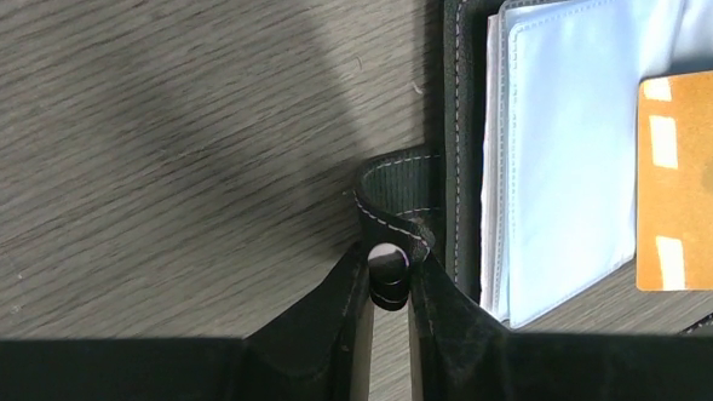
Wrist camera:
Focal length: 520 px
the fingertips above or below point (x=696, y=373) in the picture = Above.
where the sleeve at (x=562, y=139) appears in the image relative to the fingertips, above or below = Above.
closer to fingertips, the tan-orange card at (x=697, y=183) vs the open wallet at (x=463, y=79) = The open wallet.
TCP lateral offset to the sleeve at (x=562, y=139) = Right by 1.9 inches.
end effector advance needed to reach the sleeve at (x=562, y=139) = 0.8 inches.
